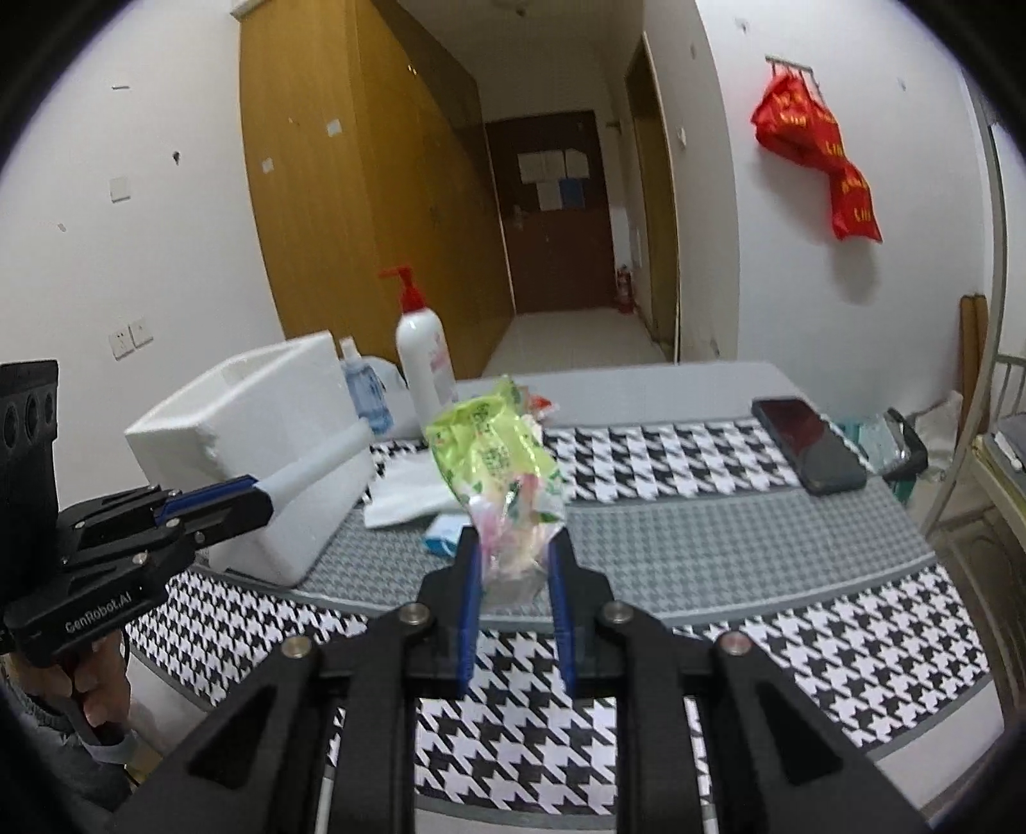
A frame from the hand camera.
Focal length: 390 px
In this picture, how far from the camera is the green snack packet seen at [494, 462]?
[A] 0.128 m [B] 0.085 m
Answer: [A] 0.128 m
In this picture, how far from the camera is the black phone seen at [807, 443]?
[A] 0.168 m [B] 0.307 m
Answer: [B] 0.307 m
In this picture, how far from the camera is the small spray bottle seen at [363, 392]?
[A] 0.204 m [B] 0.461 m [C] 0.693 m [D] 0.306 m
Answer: [B] 0.461 m
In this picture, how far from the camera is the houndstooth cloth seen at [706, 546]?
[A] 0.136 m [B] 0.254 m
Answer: [B] 0.254 m
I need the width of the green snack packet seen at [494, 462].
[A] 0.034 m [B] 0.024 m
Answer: [A] 0.034 m
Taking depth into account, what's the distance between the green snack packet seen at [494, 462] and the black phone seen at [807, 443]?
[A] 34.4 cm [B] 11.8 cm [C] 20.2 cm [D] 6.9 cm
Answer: [A] 34.4 cm
